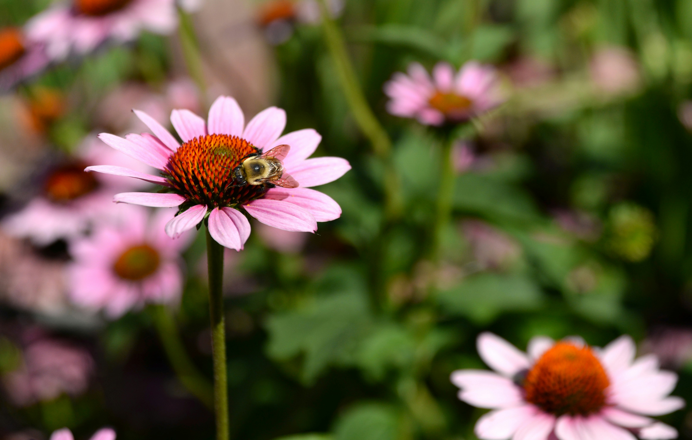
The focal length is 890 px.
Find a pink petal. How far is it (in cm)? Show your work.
Pixel: (126, 173)
Edges: (87, 166), (167, 181)
Span in the image = √((167 - 87)² + (181 - 166)²) = 81 px
True span ≈ 2.2 cm
Distance = focal length · true span / span in the image = 890 · 2.2 / 81 = 24.2 cm
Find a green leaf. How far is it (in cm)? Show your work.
Pixel: (491, 296)
Edges: (439, 301), (541, 292)
Span in the image = √((541 - 439)² + (301 - 292)²) = 102 px
True span ≈ 5.0 cm
Distance = focal length · true span / span in the image = 890 · 5.0 / 102 = 43.6 cm
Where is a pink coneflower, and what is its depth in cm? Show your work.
Pixel: (215, 173)
Edges: (88, 167), (338, 177)
Span in the image = √((338 - 88)² + (177 - 167)²) = 250 px
True span ≈ 7.2 cm
Distance = focal length · true span / span in the image = 890 · 7.2 / 250 = 25.6 cm
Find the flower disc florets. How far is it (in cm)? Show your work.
Pixel: (212, 170)
Edges: (169, 163), (268, 188)
Span in the image = √((268 - 169)² + (188 - 163)²) = 102 px
True span ≈ 2.9 cm
Distance = focal length · true span / span in the image = 890 · 2.9 / 102 = 25.3 cm
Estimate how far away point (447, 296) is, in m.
0.435
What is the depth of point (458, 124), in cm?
37.7
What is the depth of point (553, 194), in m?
0.595
